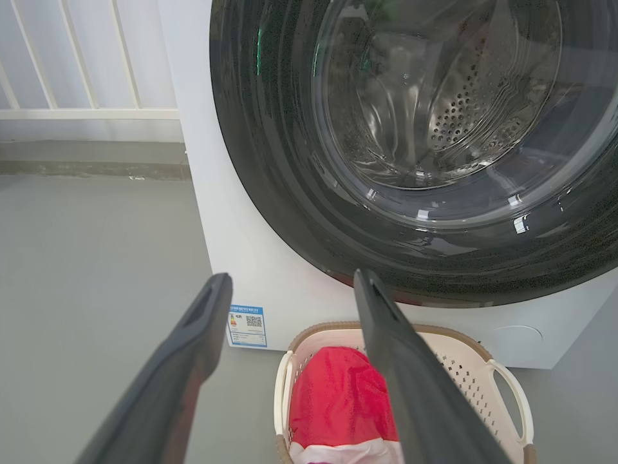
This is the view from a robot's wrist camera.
Prompt: Could you estimate how far the white railing at (x=51, y=113) is from the camera? Answer in a sentence.
Response: Measured from the camera, the white railing at (x=51, y=113) is 109.4cm away.

Prompt: What's the depth of the spot at pixel (x=152, y=276) in this frame? Answer in a sentence.
Response: The photo places the spot at pixel (x=152, y=276) at a depth of 68.6cm.

Prompt: Which one is more distant from the lens: the glossy black washing machine door at (x=252, y=129) or the clothes at (x=335, y=399)? Answer in a sentence.
Response: Comparing how far the glossy black washing machine door at (x=252, y=129) and the clothes at (x=335, y=399) are from the camera, the farther is the clothes.

Prompt: Camera-wise, the spot at pixel (x=338, y=341) or the spot at pixel (x=71, y=210), which is closer? Answer in a sentence.
Response: Comparing the spot at pixel (x=338, y=341) and the spot at pixel (x=71, y=210), the smaller distance from the camera belongs to the spot at pixel (x=338, y=341).

Prompt: Which object lies further away from the lens, the spot at pixel (x=239, y=408) or the spot at pixel (x=127, y=202)? Answer in a sentence.
Response: In this photo, of the spot at pixel (x=239, y=408) and the spot at pixel (x=127, y=202), the more distant one is the spot at pixel (x=127, y=202).

Prompt: From the camera's point of view, is the spot at pixel (x=65, y=162) more than 200cm away?
Response: no

